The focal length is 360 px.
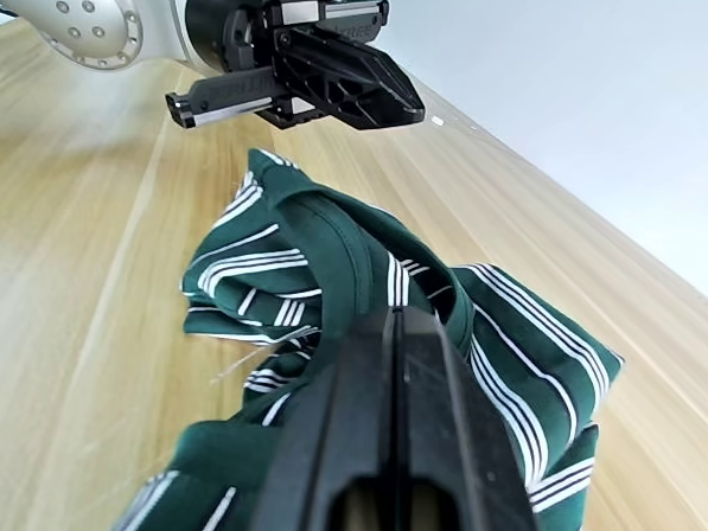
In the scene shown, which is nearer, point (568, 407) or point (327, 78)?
point (568, 407)

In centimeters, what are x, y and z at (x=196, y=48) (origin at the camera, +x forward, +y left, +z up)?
(23.3, 9.7, 13.3)

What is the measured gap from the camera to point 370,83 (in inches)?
6.70

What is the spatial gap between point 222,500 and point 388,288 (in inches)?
3.25

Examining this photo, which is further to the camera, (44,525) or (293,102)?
(293,102)

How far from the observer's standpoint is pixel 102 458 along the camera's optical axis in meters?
0.122

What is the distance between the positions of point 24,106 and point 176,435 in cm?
31.1

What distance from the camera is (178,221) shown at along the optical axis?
0.813ft

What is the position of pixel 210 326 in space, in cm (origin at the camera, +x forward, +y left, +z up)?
(17.5, 6.9, -3.0)

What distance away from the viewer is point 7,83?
0.314 metres

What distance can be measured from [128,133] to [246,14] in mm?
182

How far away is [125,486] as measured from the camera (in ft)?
0.384

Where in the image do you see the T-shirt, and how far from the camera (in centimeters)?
[275, 257], 15.3 centimeters

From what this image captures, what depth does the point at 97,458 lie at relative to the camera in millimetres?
121

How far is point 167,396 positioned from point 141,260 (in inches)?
3.65

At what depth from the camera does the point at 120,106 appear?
1.148 feet

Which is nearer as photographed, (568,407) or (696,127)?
(568,407)

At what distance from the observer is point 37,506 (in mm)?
105
